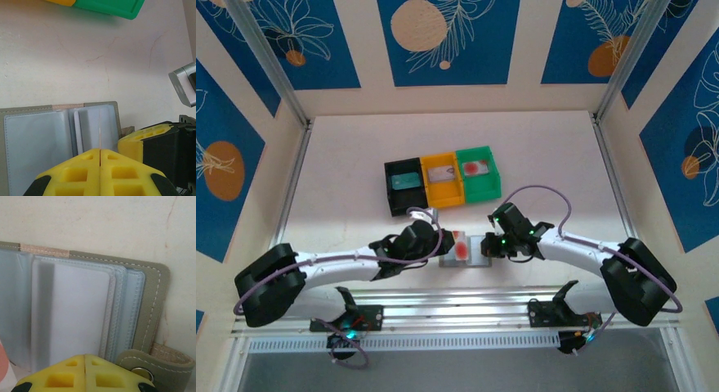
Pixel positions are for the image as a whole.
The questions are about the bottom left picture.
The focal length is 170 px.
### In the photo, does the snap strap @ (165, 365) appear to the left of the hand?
No

